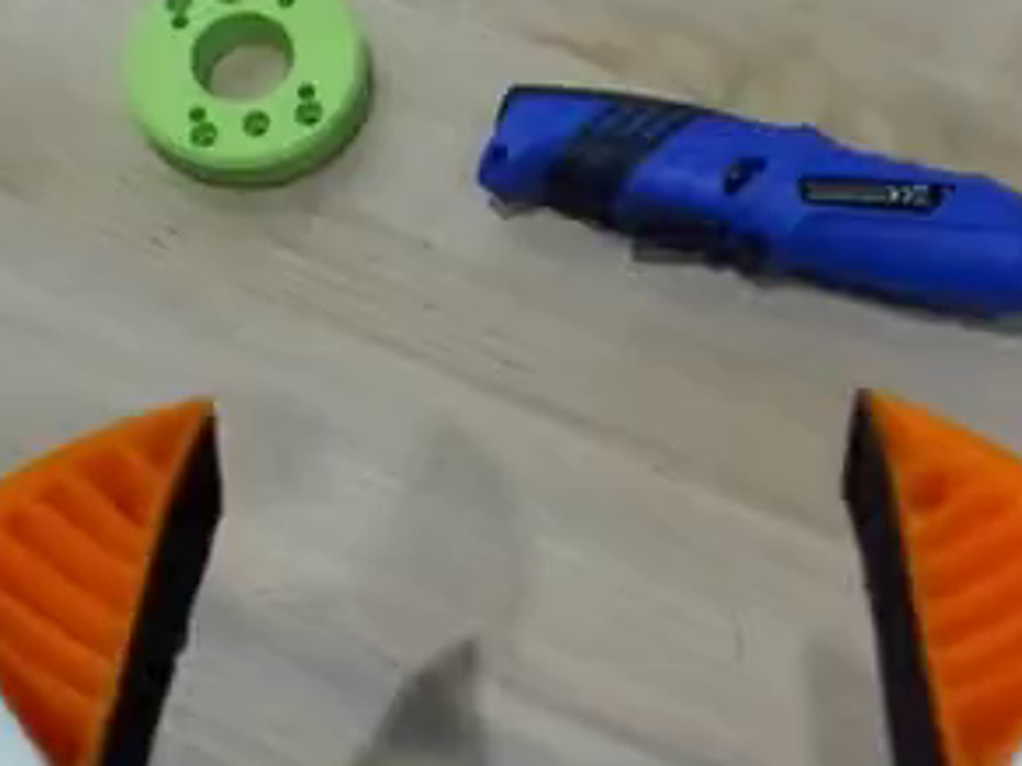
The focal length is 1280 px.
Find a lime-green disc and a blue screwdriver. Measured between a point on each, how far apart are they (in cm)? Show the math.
Lime-green disc: pixel (257, 141), depth ~ 45.9 cm
Blue screwdriver: pixel (726, 187), depth ~ 43.2 cm
Gap across the image ~ 16.4 cm
Depth gap = 45.9 - 43.2 = 2.7 cm
Straight-line distance = sqrt(gap across the image**2 + depth gap**2) = sqrt(16.4**2 + 2.7**2) = 16.6 cm
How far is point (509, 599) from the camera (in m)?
0.427
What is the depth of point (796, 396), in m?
0.448
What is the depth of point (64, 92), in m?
0.489
